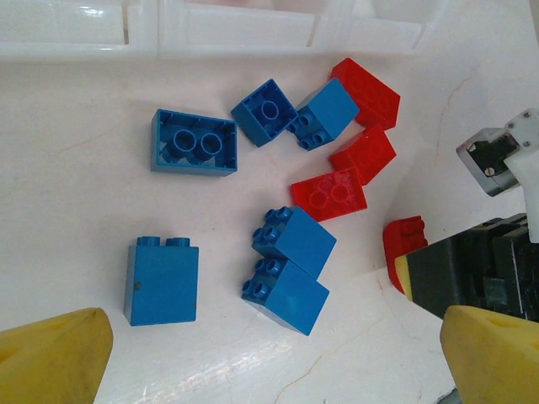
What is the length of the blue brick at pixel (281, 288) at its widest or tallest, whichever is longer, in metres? The length of the blue brick at pixel (281, 288) is about 0.047 m.
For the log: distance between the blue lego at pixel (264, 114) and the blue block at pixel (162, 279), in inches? The direct distance between the blue lego at pixel (264, 114) and the blue block at pixel (162, 279) works out to 4.8 in.
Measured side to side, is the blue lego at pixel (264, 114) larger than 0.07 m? no
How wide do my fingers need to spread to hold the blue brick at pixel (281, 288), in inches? The blue brick at pixel (281, 288) is approximately 1.3 in in width.
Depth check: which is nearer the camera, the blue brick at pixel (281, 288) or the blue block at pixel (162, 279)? The nearer to the camera, of the blue brick at pixel (281, 288) and the blue block at pixel (162, 279), is the blue block.
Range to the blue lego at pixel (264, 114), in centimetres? Looking through the camera, the blue lego at pixel (264, 114) is about 21.7 cm away.
